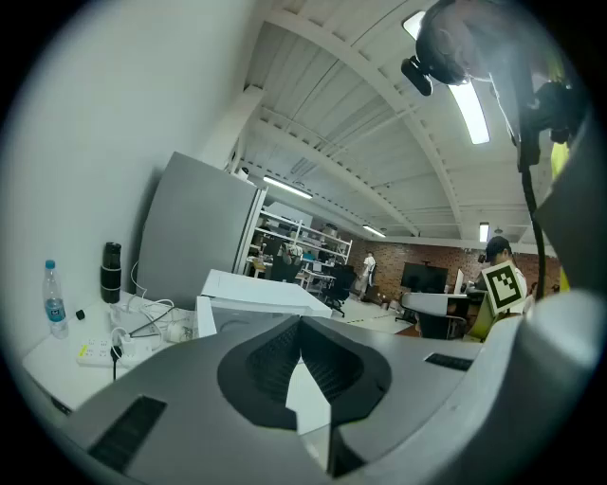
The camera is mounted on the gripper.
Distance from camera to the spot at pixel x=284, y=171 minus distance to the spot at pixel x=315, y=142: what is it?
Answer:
~1.23m.
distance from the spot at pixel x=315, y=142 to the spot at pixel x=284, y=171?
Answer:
~1.41m.
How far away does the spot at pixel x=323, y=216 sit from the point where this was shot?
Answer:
~4.80m.
